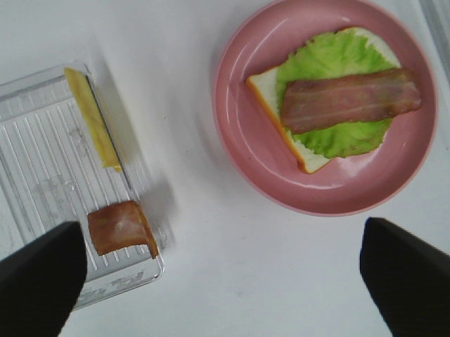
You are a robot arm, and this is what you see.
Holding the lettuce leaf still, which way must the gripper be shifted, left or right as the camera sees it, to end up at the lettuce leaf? right
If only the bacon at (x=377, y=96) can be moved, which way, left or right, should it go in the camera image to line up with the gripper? left
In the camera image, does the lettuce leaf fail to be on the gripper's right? no
